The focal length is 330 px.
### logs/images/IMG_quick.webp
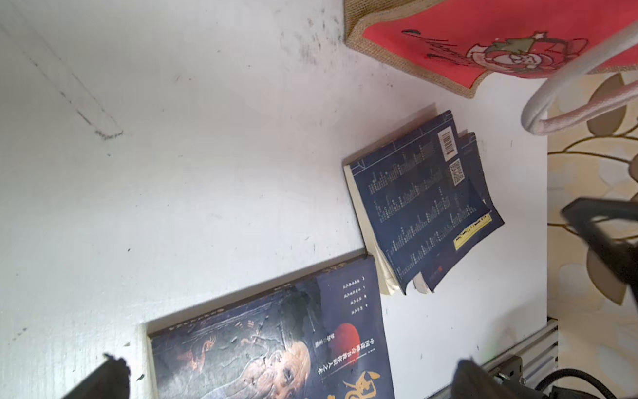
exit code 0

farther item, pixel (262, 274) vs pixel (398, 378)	Pixel (398, 378).
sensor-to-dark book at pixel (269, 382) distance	0.245 m.
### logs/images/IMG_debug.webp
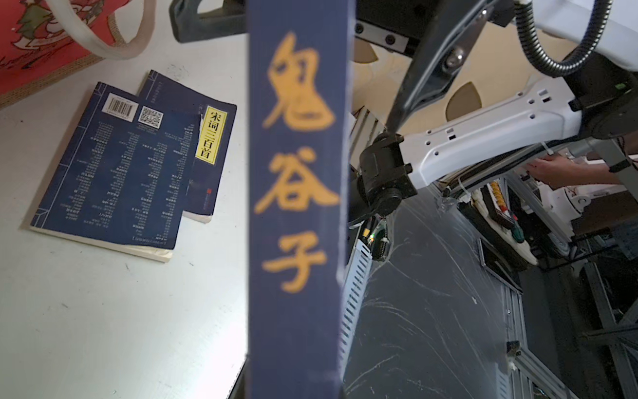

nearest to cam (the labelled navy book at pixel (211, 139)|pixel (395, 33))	Pixel (395, 33).
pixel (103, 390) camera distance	0.273 m.
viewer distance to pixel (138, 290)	0.322 m.
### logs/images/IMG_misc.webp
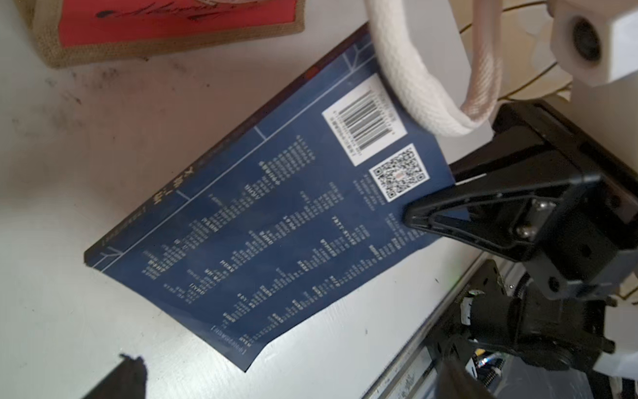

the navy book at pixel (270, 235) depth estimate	0.185 m.
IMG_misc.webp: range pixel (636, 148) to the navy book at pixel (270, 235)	0.194 m.
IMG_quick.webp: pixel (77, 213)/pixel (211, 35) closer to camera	Pixel (77, 213).
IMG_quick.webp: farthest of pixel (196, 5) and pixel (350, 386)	Pixel (350, 386).
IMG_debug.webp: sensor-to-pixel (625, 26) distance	0.315 m.
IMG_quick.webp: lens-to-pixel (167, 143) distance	0.207 m.
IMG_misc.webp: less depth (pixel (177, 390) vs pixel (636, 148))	Pixel (636, 148).
